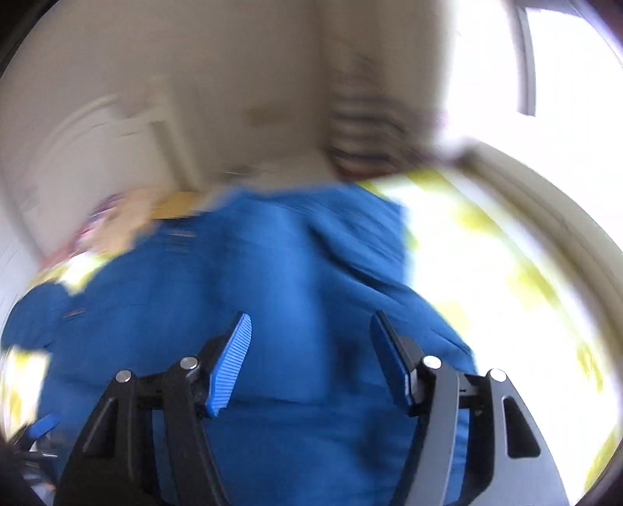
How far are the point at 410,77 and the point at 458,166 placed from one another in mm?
195

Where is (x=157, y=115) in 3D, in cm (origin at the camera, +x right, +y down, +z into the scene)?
(-64.0, -58.8, 71.9)

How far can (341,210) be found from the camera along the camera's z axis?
0.798 ft

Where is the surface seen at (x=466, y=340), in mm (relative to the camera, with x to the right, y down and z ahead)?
(127, 68, 158)

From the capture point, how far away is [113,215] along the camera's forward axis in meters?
0.75

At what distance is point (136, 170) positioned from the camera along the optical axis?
85.1cm

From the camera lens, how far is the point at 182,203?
852 millimetres

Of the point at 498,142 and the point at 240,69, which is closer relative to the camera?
the point at 498,142

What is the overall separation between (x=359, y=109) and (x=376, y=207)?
1.704 feet

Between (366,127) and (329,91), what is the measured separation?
35.7 cm

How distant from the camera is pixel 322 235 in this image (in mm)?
217

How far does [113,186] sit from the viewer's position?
0.87 m

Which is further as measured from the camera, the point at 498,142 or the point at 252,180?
the point at 252,180

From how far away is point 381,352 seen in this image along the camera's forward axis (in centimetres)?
9.6

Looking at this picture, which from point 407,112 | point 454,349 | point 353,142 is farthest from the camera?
point 353,142

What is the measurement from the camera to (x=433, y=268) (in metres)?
0.21

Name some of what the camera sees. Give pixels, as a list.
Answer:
- bright window (565, 58)

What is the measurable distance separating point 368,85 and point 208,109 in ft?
2.11
